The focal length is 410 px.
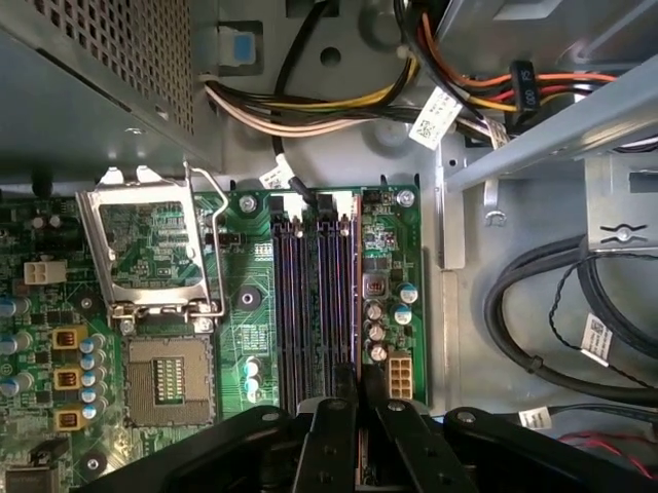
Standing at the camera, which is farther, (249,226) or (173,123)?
(249,226)

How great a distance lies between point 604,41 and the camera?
0.498 ft

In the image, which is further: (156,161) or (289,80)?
(289,80)

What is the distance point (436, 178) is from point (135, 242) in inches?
5.71

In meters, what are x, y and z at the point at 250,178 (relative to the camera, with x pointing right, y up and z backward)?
(-0.038, 0.035, -0.196)

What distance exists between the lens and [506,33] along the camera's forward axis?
0.470 feet

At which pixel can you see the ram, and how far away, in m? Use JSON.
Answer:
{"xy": [357, 340], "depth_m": 0.175}

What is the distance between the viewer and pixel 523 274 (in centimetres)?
19.0

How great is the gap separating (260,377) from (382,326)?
0.061 metres

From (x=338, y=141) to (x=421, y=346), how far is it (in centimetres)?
10.5

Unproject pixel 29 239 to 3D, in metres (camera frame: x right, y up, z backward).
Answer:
(-0.139, 0.005, -0.186)

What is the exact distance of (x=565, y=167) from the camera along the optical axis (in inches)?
6.24

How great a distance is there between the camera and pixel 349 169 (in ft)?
0.645

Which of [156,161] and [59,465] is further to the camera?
[59,465]

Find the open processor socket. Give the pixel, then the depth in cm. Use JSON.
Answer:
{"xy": [166, 380], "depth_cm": 18.7}

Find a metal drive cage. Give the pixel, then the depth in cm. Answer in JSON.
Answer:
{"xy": [535, 143], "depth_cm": 10.7}

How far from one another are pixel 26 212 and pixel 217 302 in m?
0.099

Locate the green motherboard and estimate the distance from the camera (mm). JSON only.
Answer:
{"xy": [247, 340], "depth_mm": 188}

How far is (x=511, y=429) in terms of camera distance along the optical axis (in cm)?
9.8

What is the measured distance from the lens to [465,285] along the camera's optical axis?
0.201 m

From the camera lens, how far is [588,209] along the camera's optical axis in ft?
0.473
